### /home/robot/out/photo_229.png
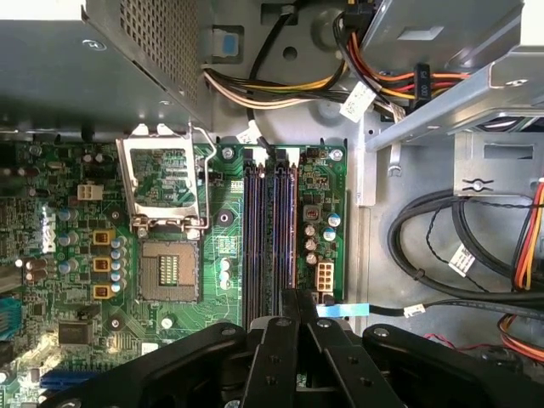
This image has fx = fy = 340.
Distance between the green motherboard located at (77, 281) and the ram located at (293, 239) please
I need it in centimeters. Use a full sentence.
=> Between the green motherboard located at (77, 281) and the ram located at (293, 239), the distance is 15.3 cm.
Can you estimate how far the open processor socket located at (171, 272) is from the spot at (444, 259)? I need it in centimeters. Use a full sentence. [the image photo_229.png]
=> Taking depth into account, the spot at (444, 259) and the open processor socket located at (171, 272) are 19.3 cm apart.
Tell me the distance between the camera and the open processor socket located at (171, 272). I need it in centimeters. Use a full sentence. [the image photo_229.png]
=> Looking through the camera, the open processor socket located at (171, 272) is about 22.9 cm away.
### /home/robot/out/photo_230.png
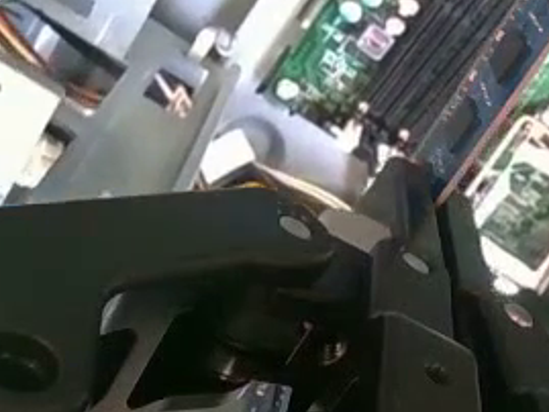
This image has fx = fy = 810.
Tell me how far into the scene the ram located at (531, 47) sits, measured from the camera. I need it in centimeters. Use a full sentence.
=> The camera is separated from the ram located at (531, 47) by 13.7 cm.
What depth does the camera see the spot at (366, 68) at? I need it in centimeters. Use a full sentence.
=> Measured from the camera, the spot at (366, 68) is 32.3 cm away.
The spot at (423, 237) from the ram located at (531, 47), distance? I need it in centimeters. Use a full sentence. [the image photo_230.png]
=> The distance from the spot at (423, 237) to the ram located at (531, 47) is 3.9 cm.
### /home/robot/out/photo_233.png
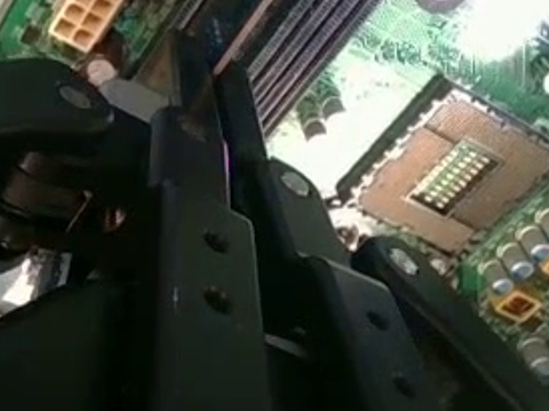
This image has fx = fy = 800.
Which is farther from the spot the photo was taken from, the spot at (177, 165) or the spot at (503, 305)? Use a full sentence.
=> Of the spot at (177, 165) and the spot at (503, 305), the camera is farther from the spot at (503, 305).
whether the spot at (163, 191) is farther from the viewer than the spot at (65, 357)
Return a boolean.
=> true
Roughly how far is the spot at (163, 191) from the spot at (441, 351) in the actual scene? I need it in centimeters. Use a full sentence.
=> The direct distance between the spot at (163, 191) and the spot at (441, 351) works out to 4.2 cm.
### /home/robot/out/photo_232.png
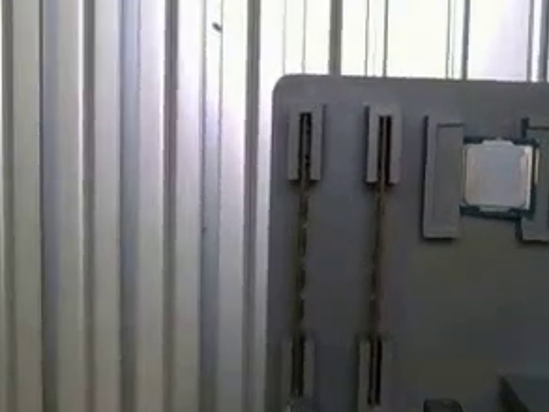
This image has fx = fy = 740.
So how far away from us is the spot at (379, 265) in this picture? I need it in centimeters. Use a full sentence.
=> The spot at (379, 265) lies at roughly 35.1 cm from the camera.
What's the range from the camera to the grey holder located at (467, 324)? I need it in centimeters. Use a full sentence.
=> The distance from the camera to the grey holder located at (467, 324) is 35.5 cm.
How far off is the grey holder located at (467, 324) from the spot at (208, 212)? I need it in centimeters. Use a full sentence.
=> The real-world distance between the spot at (208, 212) and the grey holder located at (467, 324) is approximately 13.8 cm.
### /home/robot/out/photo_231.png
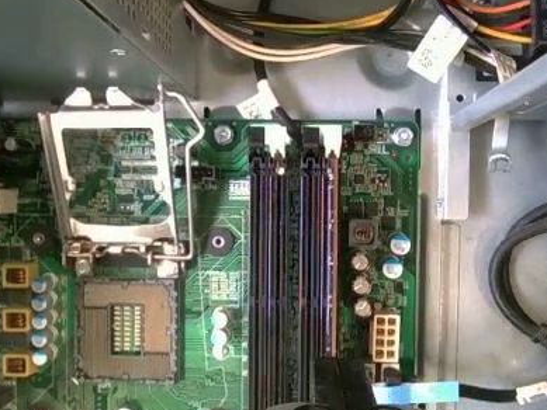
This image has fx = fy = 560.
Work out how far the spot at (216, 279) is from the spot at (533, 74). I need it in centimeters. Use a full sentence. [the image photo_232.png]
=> Going straight from the spot at (216, 279) to the spot at (533, 74) covers 18.4 cm.
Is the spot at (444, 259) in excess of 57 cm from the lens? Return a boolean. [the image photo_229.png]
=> false
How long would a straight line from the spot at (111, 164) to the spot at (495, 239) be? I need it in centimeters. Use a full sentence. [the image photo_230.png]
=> The Euclidean distance from the spot at (111, 164) to the spot at (495, 239) measures 18.2 cm.
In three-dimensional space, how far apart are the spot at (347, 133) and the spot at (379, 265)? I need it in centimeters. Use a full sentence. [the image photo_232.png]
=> Between the spot at (347, 133) and the spot at (379, 265), the distance is 6.4 cm.
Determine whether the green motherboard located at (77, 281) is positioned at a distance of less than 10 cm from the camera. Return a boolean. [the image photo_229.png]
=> false
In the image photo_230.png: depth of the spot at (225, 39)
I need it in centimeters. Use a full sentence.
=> The distance between the lens and the spot at (225, 39) is 33.3 cm.
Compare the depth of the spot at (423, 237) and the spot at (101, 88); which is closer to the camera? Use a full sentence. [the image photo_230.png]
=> Between the spot at (423, 237) and the spot at (101, 88), the one that comes first in depth is the spot at (423, 237).
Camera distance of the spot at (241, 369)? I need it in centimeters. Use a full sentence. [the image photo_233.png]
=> The spot at (241, 369) lies at roughly 7.7 cm from the camera.
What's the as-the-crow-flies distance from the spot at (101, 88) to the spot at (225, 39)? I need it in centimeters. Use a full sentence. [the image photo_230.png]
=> The spot at (225, 39) lies at a distance from the spot at (101, 88) of about 5.2 cm.
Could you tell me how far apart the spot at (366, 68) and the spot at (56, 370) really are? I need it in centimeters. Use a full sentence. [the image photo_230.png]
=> The distance from the spot at (366, 68) to the spot at (56, 370) is 26.6 cm.
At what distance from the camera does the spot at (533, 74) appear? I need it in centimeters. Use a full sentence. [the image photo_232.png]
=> From where the picture was taken, the spot at (533, 74) is about 35.1 cm away.
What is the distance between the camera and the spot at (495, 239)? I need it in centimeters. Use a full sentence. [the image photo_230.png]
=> Along the camera's viewing axis, the spot at (495, 239) is 34.7 cm out.
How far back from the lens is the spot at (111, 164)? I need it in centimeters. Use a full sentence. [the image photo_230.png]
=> From where the picture was taken, the spot at (111, 164) is about 23.7 cm away.
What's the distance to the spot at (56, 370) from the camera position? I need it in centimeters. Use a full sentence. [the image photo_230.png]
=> The z-distance from the camera to the spot at (56, 370) is 7.3 cm.
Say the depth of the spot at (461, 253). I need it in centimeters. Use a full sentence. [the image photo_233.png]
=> The distance between the lens and the spot at (461, 253) is 23.0 cm.
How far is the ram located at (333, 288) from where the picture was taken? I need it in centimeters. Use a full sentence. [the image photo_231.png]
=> The distance from the camera to the ram located at (333, 288) comes out to 21.4 cm.
